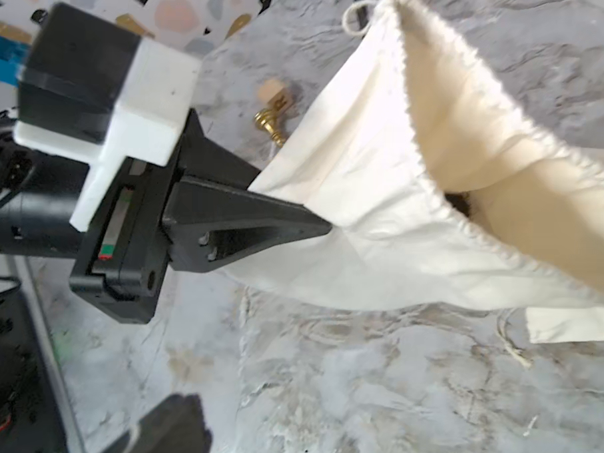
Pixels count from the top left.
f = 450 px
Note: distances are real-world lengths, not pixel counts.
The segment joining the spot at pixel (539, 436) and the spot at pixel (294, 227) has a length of 261mm.
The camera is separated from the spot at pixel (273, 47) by 651mm.
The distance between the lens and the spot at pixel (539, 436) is 337mm.
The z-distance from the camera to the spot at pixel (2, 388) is 540mm.
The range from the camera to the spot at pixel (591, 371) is 335mm.
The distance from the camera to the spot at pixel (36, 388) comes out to 546mm.
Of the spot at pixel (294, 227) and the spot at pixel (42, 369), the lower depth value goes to the spot at pixel (294, 227).
